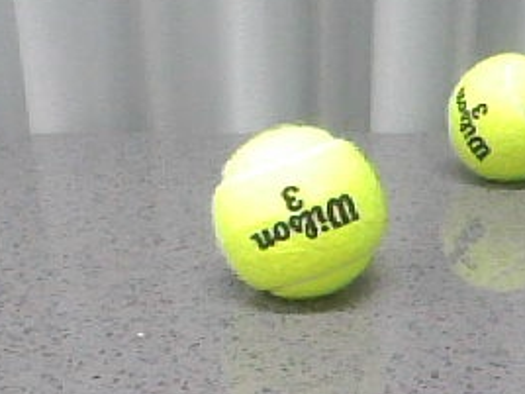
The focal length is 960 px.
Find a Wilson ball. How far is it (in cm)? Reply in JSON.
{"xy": [298, 197], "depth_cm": 36.4}
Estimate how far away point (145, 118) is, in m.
0.671
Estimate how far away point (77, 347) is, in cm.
36.1
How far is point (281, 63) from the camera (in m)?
0.645
